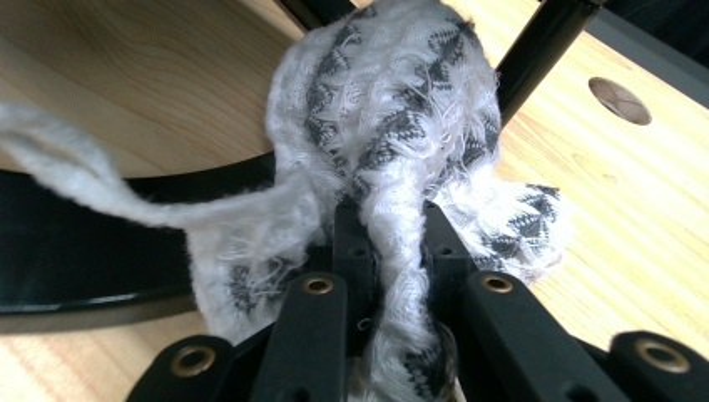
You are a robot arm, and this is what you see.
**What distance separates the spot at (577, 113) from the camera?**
Approximately 228mm.

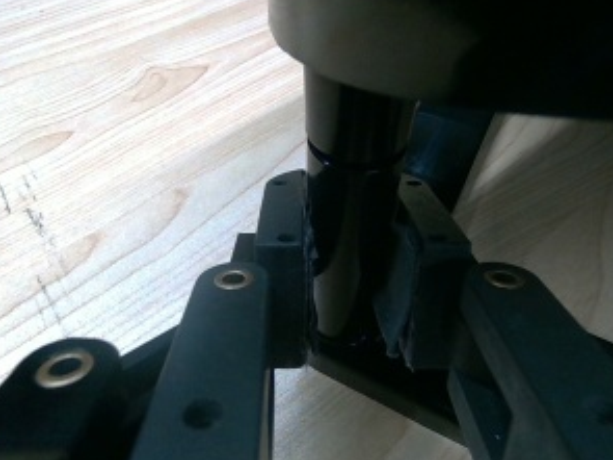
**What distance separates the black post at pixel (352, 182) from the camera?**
Approximately 84mm.

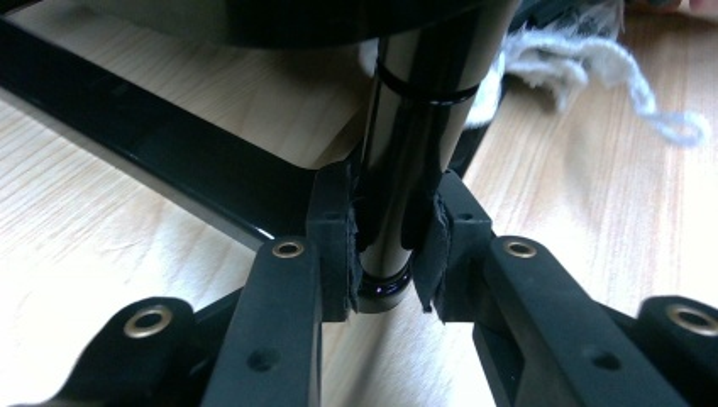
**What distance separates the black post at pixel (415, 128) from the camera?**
Approximately 64mm.

